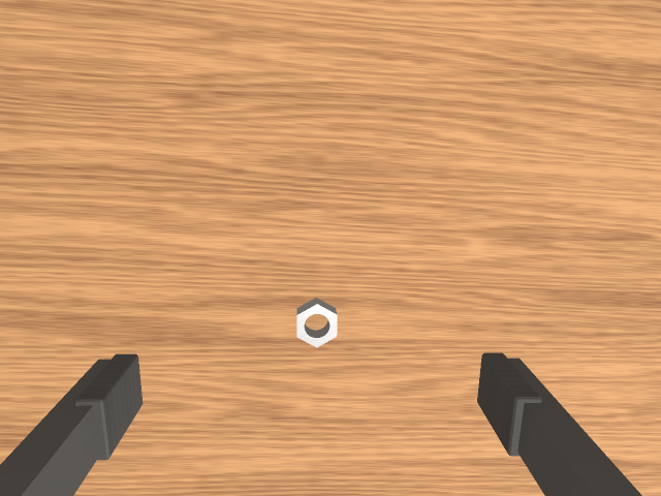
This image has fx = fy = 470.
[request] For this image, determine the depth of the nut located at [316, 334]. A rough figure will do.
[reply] 23 centimeters.
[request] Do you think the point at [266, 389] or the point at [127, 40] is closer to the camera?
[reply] The point at [127, 40].
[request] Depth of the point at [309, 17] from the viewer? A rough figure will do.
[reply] 20 centimeters.
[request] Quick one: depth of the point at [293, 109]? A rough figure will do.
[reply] 21 centimeters.
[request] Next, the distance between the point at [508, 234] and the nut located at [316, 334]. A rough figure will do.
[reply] 11 centimeters.
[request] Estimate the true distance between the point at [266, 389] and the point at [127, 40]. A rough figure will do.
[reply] 17 centimeters.
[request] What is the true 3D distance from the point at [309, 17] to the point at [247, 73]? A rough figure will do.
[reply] 4 centimeters.
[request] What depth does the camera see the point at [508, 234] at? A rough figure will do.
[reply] 23 centimeters.
